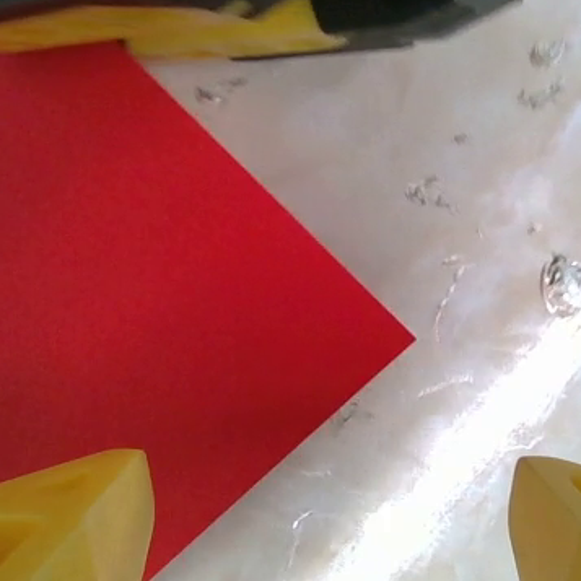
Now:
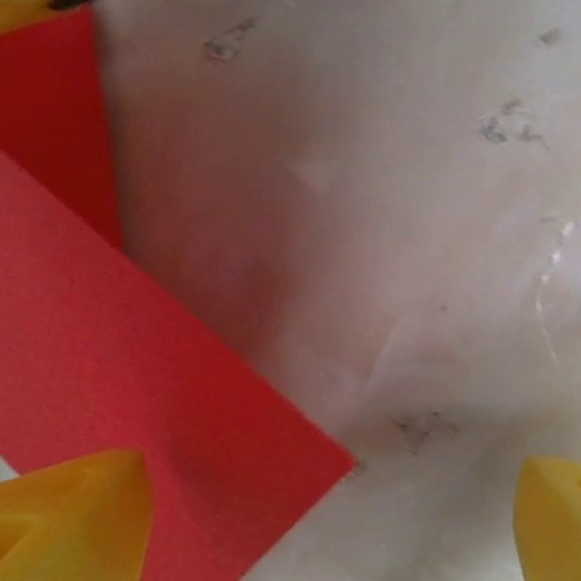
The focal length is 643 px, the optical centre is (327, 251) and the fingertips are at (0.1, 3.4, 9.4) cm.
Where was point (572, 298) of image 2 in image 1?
[458, 321]
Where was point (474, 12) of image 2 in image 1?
[412, 112]
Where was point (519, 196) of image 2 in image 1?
[431, 244]
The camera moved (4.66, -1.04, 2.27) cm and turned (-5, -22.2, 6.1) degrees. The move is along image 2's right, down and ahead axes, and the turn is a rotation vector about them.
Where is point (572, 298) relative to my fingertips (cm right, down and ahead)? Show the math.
In image 1: (458, 321)
Lens distortion: small
Corrected for the turn = (458, 321) rotated by (5, 22.2, -6.1) degrees = (759, 240)
Parallax in x = 759 - 572 = 187 px
Pixels from centre = 759 - 327 = 432 px
Depth = (focal length × move right - pixels from centre × move ahead) / parallax = (643 × 4.66 - 432 × 2.27) / 187 = (2996.38 - 980.64) / 187 = 2015.74 / 187 = 10.8 cm
Right of the camera = (x - centre x) × depth / focal length = (572 - 327) × 10.8 / 643 = 4.1 cm
Down from the camera = (y - centre y) × depth / focal length = (298 - 251) × 10.8 / 643 = 0.8 cm
Offset = (right, down, depth) - fingertips = (4.1, 0.8, 10.8) - (0.1, 3.4, 9.4) = (4.0, -2.6, 1.4) cm
Between the fingers? no
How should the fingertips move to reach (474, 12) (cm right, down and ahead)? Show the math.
In image 1: (412, 112)
Lens distortion: small
Corrected for the turn = (412, 112) rotated by (5, 22.2, -6.1) degrees = (678, 3)
Parallax in x = 678 - 474 = 204 px
Pixels from centre = 678 - 327 = 351 px
Depth = (focal length × move right - pixels from centre × move ahead) / parallax = (643 × 4.66 - 351 × 2.27) / 204 = (2996.38 - 796.77) / 204 = 2199.61 / 204 = 10.8 cm
Right of the camera = (x - centre x) × depth / focal length = (474 - 327) × 10.8 / 643 = 2.5 cm
Down from the camera = (y - centre y) × depth / focal length = (12 - 251) × 10.8 / 643 = -4.0 cm
Offset = (right, down, depth) - fingertips = (2.5, -4.0, 10.8) - (0.1, 3.4, 9.4) = (2.4, -7.4, 1.4) cm
Between the fingers? no
